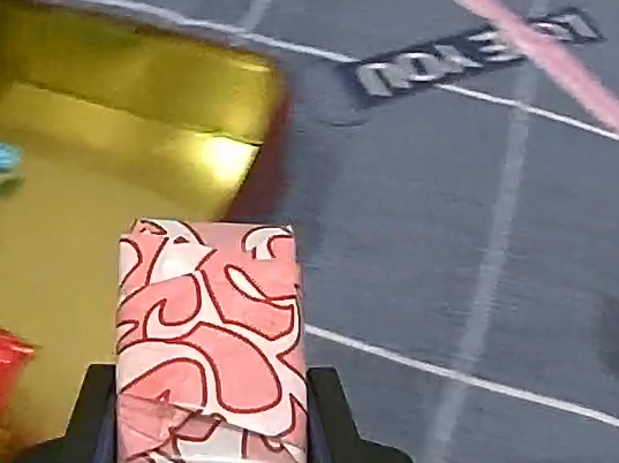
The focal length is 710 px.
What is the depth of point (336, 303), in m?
0.225
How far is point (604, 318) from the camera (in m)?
0.212
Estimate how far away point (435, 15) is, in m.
0.310
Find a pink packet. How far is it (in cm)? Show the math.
Pixel: (210, 364)
Opposite edges: (115, 367), (306, 367)
Size in the image = 306 - 115 = 191 px
Actual size ≈ 3.0 cm
Distance = focal length · actual size / size in the image = 710 · 3.0 / 191 = 11.2 cm
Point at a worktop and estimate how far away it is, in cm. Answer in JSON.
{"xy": [617, 462], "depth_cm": 18.2}
